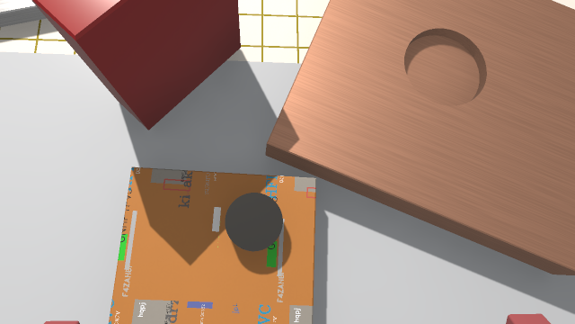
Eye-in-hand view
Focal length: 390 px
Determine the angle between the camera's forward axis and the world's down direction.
15 deg
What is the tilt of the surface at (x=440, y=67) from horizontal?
0 deg
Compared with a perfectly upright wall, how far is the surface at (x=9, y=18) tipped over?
0 deg
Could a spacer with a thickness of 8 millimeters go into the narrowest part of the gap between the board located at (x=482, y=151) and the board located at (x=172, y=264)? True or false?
false
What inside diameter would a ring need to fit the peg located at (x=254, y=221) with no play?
22 millimeters
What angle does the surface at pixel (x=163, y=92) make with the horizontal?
90 deg
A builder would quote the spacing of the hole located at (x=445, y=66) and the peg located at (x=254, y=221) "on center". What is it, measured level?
110 millimeters
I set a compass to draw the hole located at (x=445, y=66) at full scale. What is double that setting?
39 millimeters
